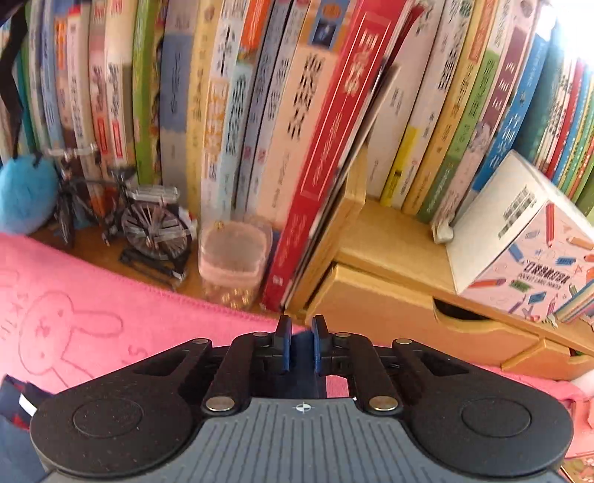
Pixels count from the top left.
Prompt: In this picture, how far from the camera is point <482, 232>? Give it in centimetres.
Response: 15.8 centimetres

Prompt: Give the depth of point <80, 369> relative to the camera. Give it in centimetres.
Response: 14.2 centimetres

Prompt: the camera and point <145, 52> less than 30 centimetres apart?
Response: yes

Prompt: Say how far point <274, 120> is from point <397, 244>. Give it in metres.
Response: 0.113 metres

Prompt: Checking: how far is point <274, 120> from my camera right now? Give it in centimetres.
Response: 14.6 centimetres

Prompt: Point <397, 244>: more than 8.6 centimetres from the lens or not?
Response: yes

